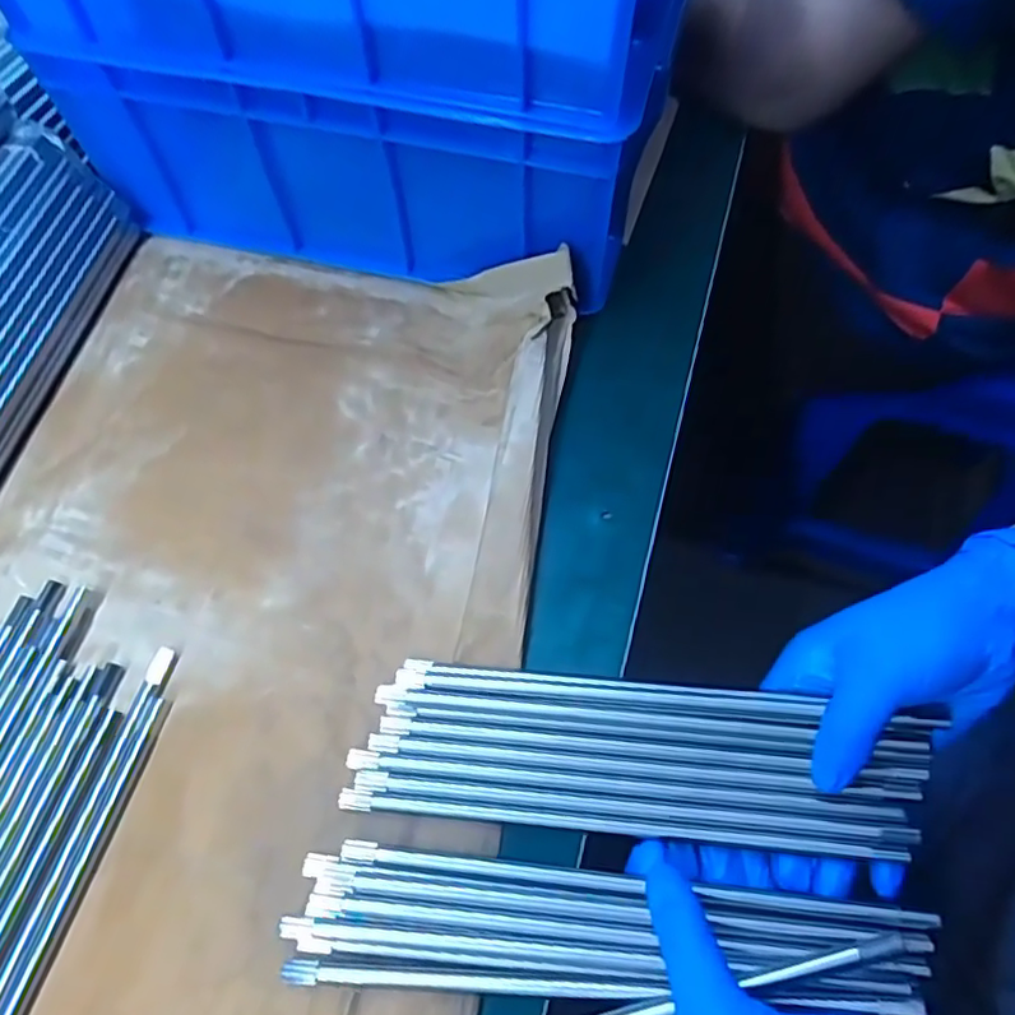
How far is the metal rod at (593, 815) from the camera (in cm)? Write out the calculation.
Edges: (352, 783), (917, 836)
True size ≈ 24.0 cm
Apparent size = √((917 − 352)² + (836 − 783)²) = 567 px
Focal length ≈ 710 px
Depth = focal length × true size ÷ apparent size = 710 × 24.0 ÷ 567 = 30.1 cm
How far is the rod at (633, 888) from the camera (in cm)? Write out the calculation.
Edges: (338, 854), (934, 926)
True size ≈ 24.2 cm
Apparent size = √((934 − 338)² + (926 − 854)²) = 600 px
Depth = focal length × true size ÷ apparent size = 710 × 24.2 ÷ 600 = 28.6 cm
